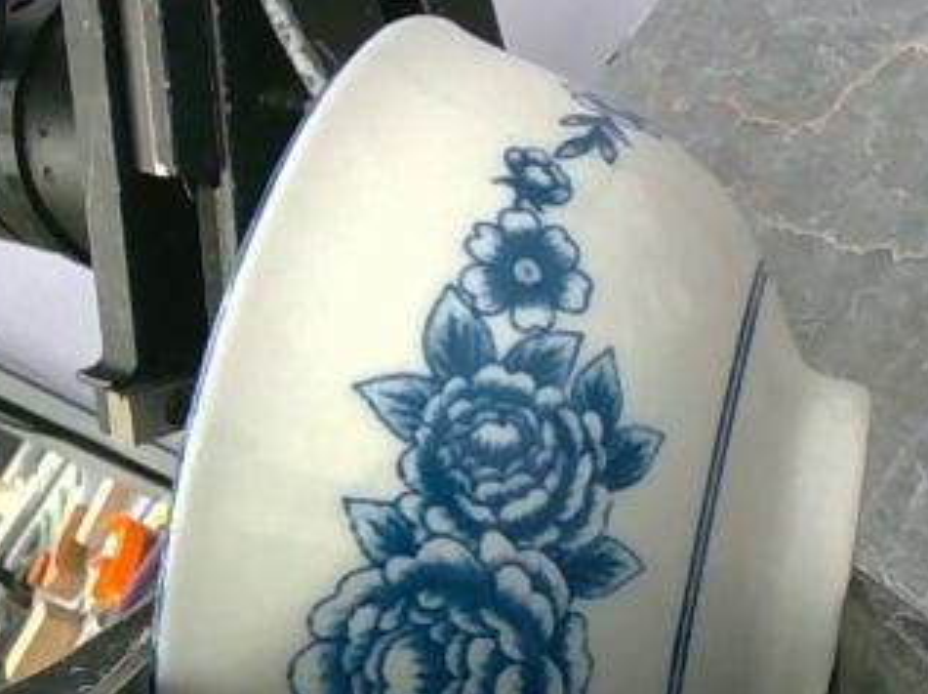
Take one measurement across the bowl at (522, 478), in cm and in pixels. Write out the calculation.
Actual size ≈ 6.4 cm
Edge pixels: (179, 475), (839, 610)
Size in the image = sqrt((839 - 179)^2 + (610 - 475)^2) = 674 px
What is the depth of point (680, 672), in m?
0.110
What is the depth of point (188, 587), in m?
0.104
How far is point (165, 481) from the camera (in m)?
0.830
